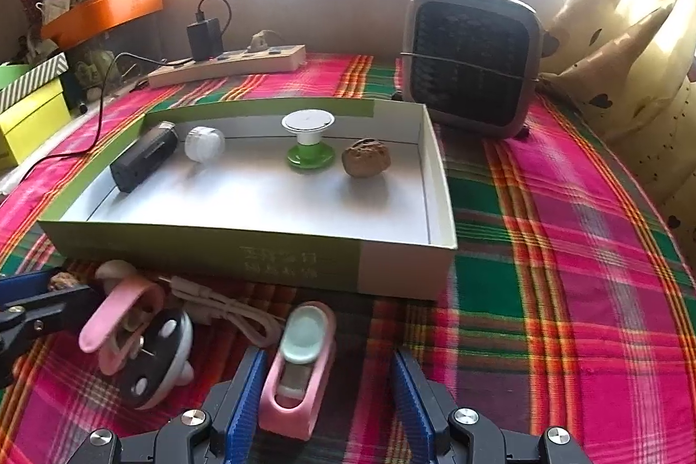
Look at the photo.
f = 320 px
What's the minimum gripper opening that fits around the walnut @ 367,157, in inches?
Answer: 1 inch
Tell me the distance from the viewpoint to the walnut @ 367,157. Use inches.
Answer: 7 inches
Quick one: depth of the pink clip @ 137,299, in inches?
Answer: 5 inches
